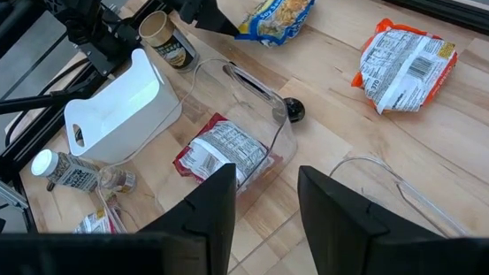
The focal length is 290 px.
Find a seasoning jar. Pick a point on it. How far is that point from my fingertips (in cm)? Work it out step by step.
Where the fingertips would meet: pixel (269, 177), depth ≈ 10.9 cm
Seasoning jar: pixel (67, 171), depth ≈ 48.5 cm
Ahead = object depth − fingertip depth = 48.5 − 10.9 = 37.6 cm
Right of the fingertips ≈ -30.8 cm
Down from the fingertips ≈ 5.4 cm
Distance = √(ahead² + right² + down²) = √(37.6² + (-30.8)² + 5.4²) = 48.9 cm
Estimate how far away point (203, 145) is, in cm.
41.5
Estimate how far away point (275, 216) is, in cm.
39.3
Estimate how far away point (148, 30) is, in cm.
50.4
